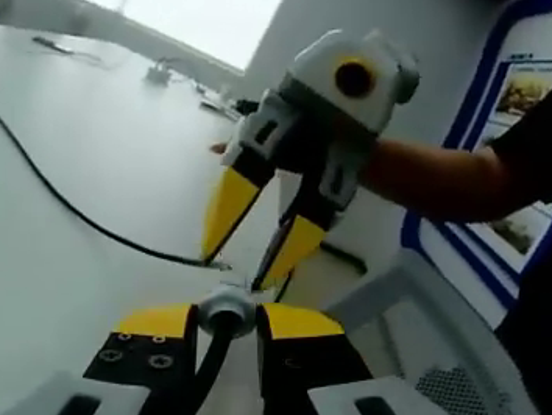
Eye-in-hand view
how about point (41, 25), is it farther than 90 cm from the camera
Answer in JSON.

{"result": true}

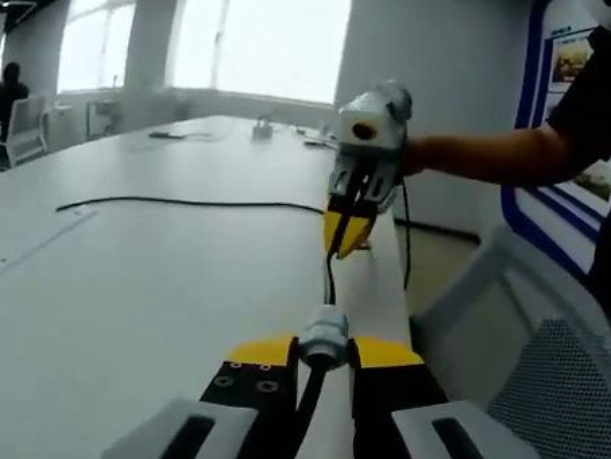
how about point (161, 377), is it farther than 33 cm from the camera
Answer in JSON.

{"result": false}

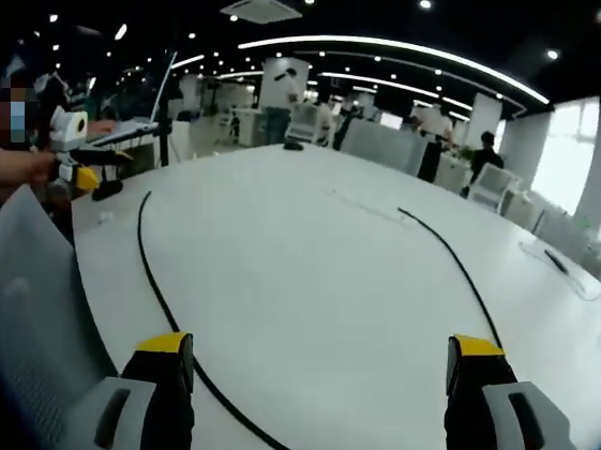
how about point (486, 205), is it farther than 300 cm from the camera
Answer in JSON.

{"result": false}

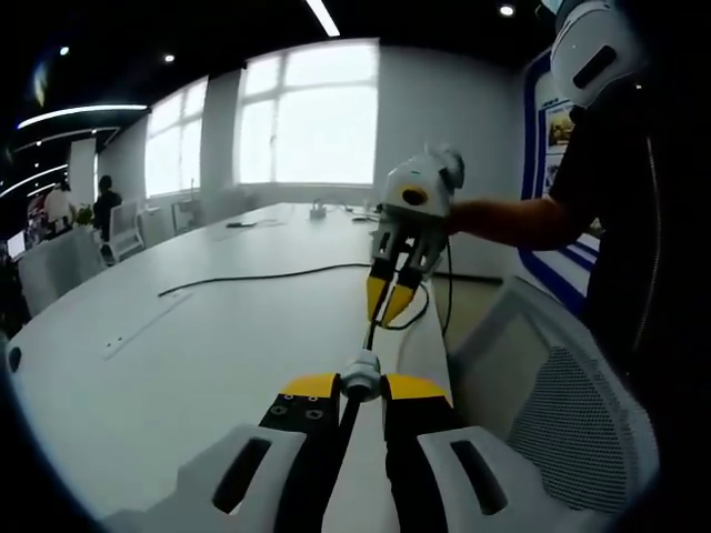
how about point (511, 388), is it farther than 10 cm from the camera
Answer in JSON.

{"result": true}

